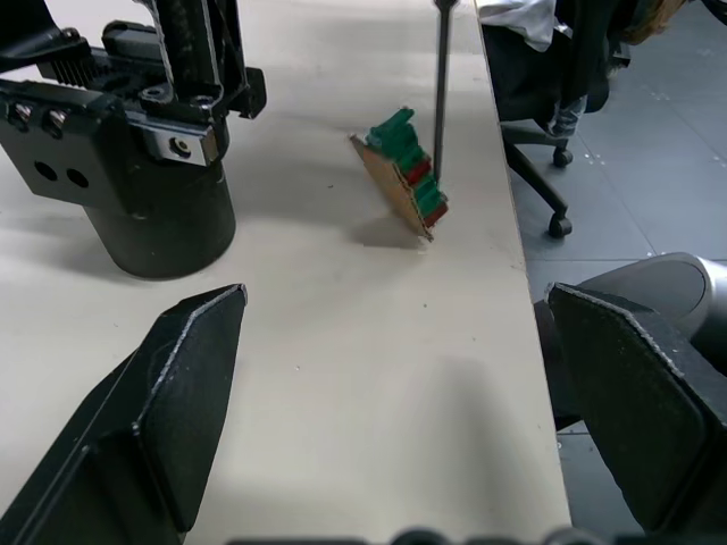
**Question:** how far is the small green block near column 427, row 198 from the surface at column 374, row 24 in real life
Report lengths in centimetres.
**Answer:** approx. 22 cm

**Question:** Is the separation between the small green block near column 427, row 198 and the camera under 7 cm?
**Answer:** no

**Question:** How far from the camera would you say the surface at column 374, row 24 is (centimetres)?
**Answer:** approx. 32 cm

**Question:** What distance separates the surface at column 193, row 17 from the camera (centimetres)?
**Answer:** approx. 10 cm

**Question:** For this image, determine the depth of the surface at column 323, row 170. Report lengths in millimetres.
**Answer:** approx. 202 mm

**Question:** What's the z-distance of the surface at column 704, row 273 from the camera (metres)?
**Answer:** approx. 0.29 m

